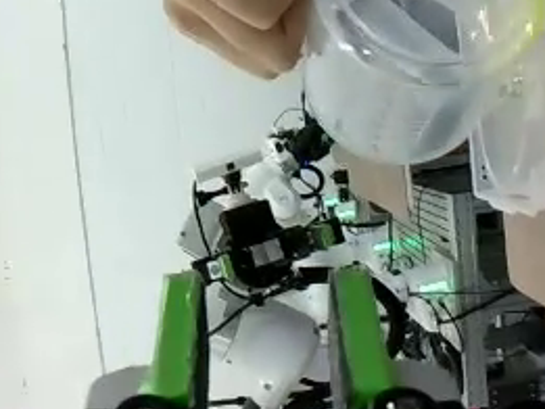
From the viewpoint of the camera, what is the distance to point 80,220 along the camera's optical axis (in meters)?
4.53

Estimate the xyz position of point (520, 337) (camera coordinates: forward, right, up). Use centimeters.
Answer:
(216.2, 73.9, -40.5)

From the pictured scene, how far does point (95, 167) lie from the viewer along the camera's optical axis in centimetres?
451.0

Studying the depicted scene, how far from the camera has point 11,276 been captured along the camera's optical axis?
453.5cm

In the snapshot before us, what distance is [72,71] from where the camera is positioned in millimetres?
4404

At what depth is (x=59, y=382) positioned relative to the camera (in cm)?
465.4

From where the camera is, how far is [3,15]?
14.071 feet

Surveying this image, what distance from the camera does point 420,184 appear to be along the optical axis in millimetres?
2256

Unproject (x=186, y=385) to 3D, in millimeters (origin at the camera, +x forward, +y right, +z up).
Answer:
(114, -13, -28)

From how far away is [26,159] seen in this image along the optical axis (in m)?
4.45

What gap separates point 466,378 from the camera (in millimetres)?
1942

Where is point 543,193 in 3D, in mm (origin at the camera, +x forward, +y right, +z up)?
(750, 280, 8)
